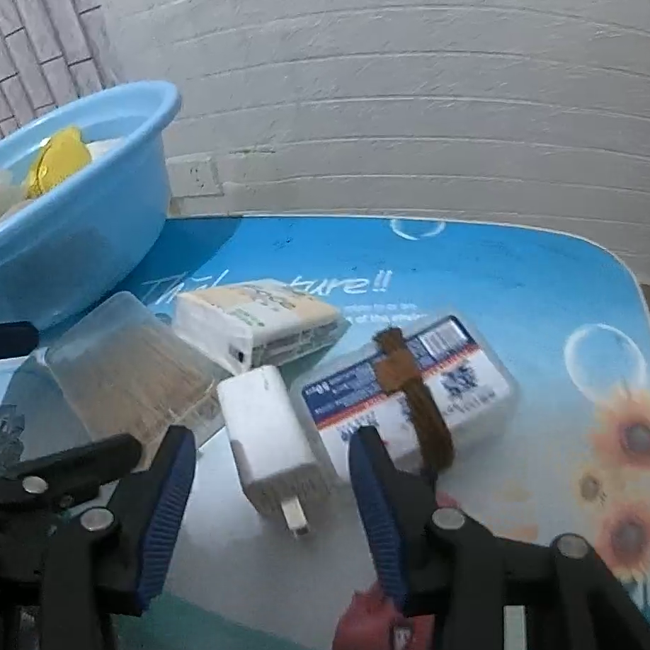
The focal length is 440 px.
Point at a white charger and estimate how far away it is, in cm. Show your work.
Pixel: (279, 469)
Edge pixels: (237, 469), (307, 438)
Size in the image = √((307 − 237)² + (469 − 438)²) = 77 px
Real size ≈ 2.4 cm
Depth = focal length × real size ÷ size in the image = 440 × 2.4 ÷ 77 = 13.7 cm
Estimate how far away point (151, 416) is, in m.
0.194
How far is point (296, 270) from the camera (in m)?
0.246
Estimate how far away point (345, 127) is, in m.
0.660
